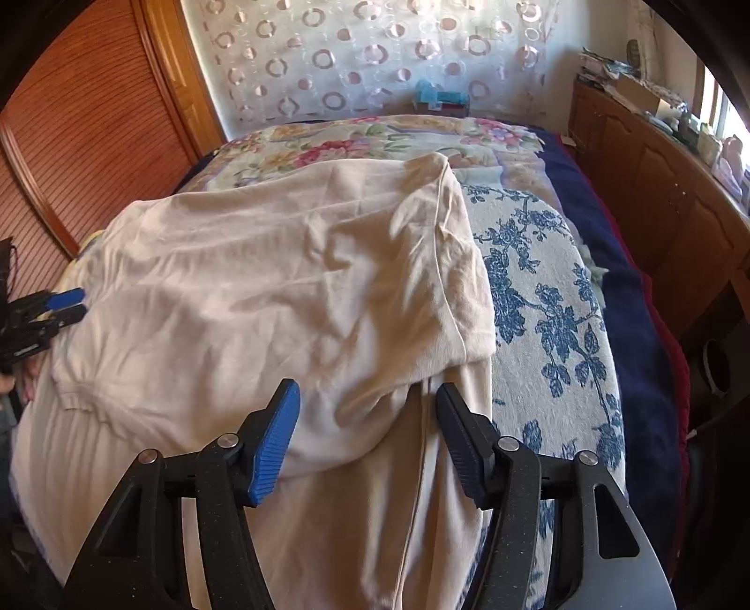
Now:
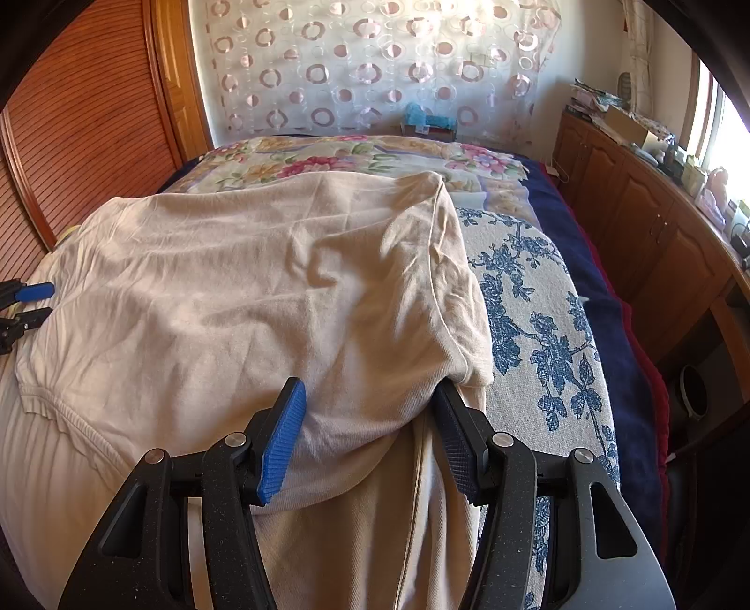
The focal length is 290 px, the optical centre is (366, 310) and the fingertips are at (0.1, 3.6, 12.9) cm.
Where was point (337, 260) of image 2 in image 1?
[350, 243]
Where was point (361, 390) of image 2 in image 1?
[374, 358]
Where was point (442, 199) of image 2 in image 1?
[446, 179]
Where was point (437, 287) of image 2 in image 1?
[442, 264]
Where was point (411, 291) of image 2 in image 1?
[417, 270]
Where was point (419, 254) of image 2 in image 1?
[425, 234]
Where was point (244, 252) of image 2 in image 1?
[265, 242]
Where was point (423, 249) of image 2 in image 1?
[429, 229]
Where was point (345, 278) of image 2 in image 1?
[359, 260]
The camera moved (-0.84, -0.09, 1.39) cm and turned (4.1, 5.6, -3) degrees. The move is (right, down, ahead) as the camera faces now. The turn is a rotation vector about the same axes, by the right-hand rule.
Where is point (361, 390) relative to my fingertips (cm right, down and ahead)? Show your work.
Match in image 1: (374, 358)
Lens distortion: small
Corrected for the turn = (374, 358) rotated by (-4.1, -5.6, 3) degrees = (342, 379)
Parallax in x = 342 - 361 = -19 px
Pixels from centre = 342 - 366 = -24 px
Depth = (focal length × move right - pixels from centre × move ahead) / parallax = (290 × (-0.84) - (-24) × 1.39) / (-19) = (-243.6 - (-33.36)) / (-19) = -210.24 / (-19) = 11.1 cm
Right of the camera = (x - centre x) × depth / focal length = (361 - 366) × 11.1 / 290 = -0.2 cm
Down from the camera = (y - centre y) × depth / focal length = (390 - 310) × 11.1 / 290 = 3.1 cm
From the fingertips = (right, down, depth) - fingertips = (-0.2, 3.1, 11.1) - (0.1, 3.6, 12.9) = (-0.3, -0.5, -1.8) cm
Would closing now pinch that exact spot? yes
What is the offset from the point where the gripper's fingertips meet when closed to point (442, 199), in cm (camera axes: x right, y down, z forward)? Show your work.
Match in image 1: (446, 179)
Lens distortion: too large to triangulate
Depth ≈ 18.1 cm
Right of the camera ≈ 5.1 cm
Down from the camera ≈ -7.6 cm
From the fingertips = (right, down, depth) - fingertips = (5.1, -7.6, 18.1) - (0.1, 3.6, 12.9) = (5.0, -11.2, 5.2) cm
Would closing now pinch that exact spot? no
